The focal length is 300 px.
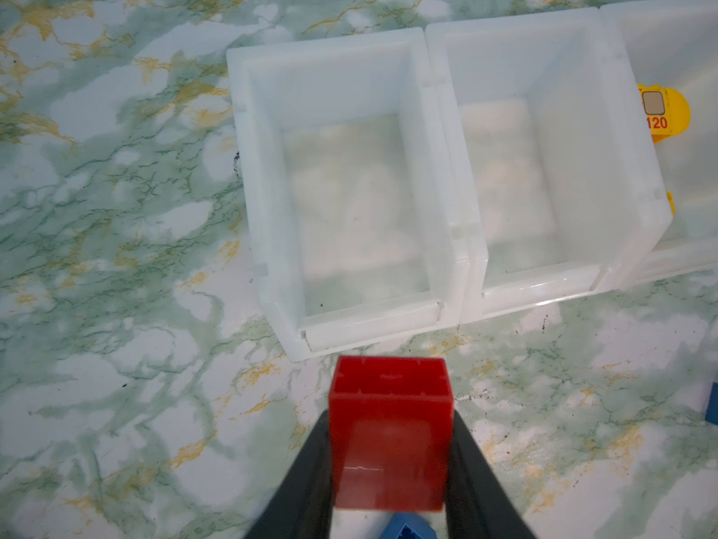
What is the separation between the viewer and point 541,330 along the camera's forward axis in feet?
0.800

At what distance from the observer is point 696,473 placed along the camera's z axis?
0.235m

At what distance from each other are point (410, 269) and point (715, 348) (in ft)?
0.906

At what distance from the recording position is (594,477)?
0.775 feet

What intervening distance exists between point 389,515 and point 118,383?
221 millimetres

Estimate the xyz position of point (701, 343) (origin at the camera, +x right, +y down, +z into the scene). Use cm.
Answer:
(30.0, 6.2, 24.0)

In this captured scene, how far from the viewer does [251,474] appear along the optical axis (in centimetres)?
24.2

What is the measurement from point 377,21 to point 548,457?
0.375 m

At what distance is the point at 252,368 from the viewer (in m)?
0.247

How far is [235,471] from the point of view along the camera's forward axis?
243mm

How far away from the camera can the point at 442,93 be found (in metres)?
0.175

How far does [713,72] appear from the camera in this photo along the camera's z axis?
200 mm

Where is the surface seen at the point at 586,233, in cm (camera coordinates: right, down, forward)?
(17.5, -2.5, 21.6)

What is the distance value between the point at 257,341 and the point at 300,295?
51 mm

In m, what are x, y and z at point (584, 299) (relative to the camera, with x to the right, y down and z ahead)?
(0.194, 0.024, 0.245)

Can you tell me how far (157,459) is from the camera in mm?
244

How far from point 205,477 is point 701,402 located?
0.404 metres

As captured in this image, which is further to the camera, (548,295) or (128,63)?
(128,63)

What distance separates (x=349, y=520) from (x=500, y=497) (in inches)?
8.76

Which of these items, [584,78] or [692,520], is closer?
[584,78]
